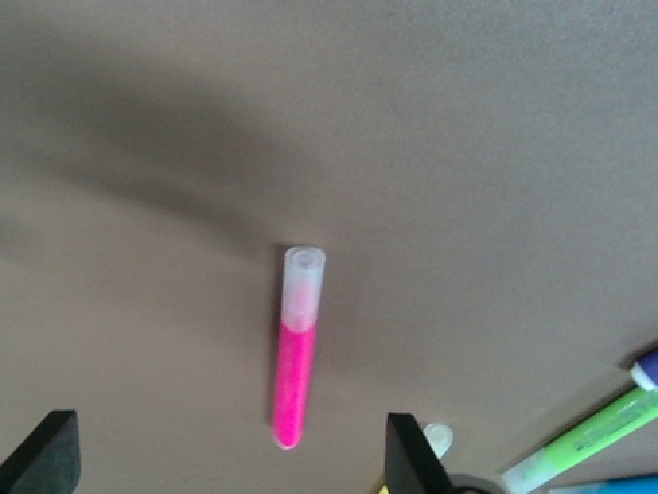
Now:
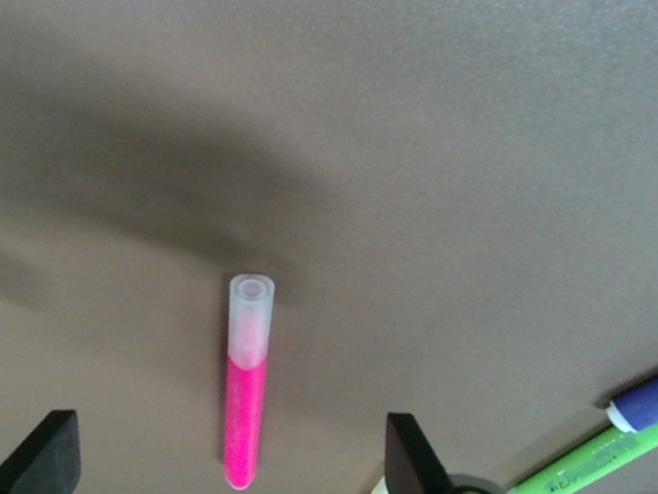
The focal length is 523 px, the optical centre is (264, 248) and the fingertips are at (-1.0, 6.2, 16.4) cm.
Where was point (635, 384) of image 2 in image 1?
out of view
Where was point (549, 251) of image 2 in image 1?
[575, 220]
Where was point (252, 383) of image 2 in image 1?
[302, 346]
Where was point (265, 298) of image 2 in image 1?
[317, 267]
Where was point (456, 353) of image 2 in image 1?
[489, 316]
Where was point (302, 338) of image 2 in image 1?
[347, 304]
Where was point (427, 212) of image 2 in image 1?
[463, 185]
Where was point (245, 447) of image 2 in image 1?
[293, 408]
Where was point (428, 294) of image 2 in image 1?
[464, 261]
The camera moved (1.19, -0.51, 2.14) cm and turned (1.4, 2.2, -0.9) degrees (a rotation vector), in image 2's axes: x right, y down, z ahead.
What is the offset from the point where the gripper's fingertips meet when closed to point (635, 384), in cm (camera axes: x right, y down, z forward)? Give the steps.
Match in image 1: out of view, so can't triangulate
Depth ≈ 22.7 cm
Right of the camera ≈ 16.3 cm
Down from the camera ≈ 6.0 cm
From the fingertips = (right, down, depth) − fingertips = (16.3, 6.0, 22.7) − (-1.0, 6.2, 16.4) = (17.3, -0.2, 6.3) cm
Between the fingers? no
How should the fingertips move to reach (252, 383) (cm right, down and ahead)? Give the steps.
Match in image 1: (302, 346)
Lens distortion: small
Without the rotation = (302, 346) rotated by (-1.4, -2.2, 0.9) degrees = (280, 360)
Shift in x = 280 − 252 = 28 px
Pixels from centre = 280 − 264 = 16 px
Depth = (focal length × move right − pixels from centre × move ahead) ÷ shift = (523 × 1.19 − 16 × 2.14) ÷ 28 = (622.37 − 34.24) ÷ 28 = 588.13 ÷ 28 = 21.0 cm
Right of the camera = (x − centre x) × depth ÷ focal length = (252 − 264) × 21.0 ÷ 523 = -0.5 cm
Down from the camera = (y − centre y) × depth ÷ focal length = (383 − 248) × 21.0 ÷ 523 = 5.4 cm
From the fingertips = (right, down, depth) − fingertips = (-0.5, 5.4, 21.0) − (-1.0, 6.2, 16.4) = (0.5, -0.8, 4.6) cm
Between the fingers? no
